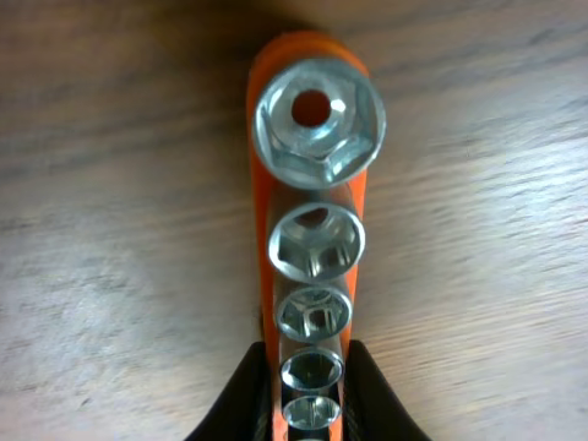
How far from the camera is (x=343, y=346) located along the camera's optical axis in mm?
80

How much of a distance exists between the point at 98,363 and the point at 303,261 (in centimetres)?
6.2

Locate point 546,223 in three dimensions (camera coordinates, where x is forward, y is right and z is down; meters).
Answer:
(0.091, 0.060, 0.001)

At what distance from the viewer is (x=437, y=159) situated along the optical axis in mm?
78

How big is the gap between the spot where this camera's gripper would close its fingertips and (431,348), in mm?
39

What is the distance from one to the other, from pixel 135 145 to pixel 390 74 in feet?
0.15

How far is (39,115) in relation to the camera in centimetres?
6.5

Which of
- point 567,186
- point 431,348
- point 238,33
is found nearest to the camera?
point 238,33

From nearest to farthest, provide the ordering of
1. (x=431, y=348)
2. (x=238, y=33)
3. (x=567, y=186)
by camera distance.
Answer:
(x=238, y=33), (x=567, y=186), (x=431, y=348)

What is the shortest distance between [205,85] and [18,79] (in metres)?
0.03

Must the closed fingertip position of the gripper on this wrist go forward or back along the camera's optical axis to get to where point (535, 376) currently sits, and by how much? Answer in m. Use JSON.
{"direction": "forward", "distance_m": 0.030}

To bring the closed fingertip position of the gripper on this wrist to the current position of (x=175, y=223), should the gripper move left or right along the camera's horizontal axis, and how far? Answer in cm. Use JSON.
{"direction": "left", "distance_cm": 2.6}

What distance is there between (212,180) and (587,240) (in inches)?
3.60

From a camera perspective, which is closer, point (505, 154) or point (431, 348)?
point (505, 154)

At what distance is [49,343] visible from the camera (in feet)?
0.30

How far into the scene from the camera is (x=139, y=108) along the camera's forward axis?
66mm

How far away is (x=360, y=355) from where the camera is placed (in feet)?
0.27

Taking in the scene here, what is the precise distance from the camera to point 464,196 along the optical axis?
84 mm

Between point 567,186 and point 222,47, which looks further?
point 567,186

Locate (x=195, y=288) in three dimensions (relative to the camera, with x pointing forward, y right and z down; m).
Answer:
(0.088, -0.021, 0.015)

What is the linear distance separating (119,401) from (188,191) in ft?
0.21

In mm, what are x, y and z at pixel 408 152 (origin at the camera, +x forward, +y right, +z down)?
(77, 22, -13)

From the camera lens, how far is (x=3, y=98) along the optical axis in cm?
6.3

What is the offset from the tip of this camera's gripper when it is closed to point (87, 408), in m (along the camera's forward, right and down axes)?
(0.010, -0.057, 0.015)

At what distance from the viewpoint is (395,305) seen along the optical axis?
99mm

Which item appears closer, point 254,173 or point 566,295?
point 254,173
